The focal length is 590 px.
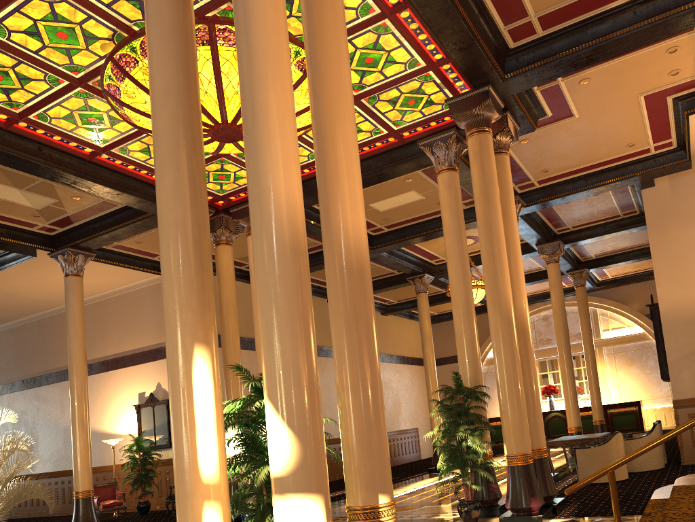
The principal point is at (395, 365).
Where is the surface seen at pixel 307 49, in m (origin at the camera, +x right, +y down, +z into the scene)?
(-0.71, -2.49, 4.64)

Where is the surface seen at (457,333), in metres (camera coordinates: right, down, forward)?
(0.97, -0.51, 9.07)

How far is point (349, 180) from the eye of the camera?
4470 millimetres

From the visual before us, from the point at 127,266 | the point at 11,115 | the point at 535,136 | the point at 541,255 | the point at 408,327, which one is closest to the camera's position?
the point at 11,115

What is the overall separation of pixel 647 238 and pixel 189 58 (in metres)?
16.5

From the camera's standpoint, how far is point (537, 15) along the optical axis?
7143 mm

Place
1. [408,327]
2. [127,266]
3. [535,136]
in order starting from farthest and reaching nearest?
[408,327] > [127,266] > [535,136]

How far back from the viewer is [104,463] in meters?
16.9

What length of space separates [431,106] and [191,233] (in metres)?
6.02

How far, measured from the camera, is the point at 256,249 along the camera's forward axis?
370cm

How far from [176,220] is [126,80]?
426cm

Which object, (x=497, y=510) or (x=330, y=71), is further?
(x=497, y=510)

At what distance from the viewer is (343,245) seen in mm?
4396

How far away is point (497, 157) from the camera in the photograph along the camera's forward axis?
8.89m

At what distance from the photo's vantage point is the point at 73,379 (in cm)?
1203

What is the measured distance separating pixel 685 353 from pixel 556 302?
425 cm

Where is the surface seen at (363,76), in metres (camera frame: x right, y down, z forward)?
(-0.47, -3.91, 7.96)

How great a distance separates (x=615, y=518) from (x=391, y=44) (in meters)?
6.14

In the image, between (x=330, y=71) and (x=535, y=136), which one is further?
(x=535, y=136)

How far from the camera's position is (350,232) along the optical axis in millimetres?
4414

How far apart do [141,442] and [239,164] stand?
27.7 feet

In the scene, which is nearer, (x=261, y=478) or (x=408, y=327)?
(x=261, y=478)

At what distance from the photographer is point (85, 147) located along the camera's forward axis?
892 centimetres
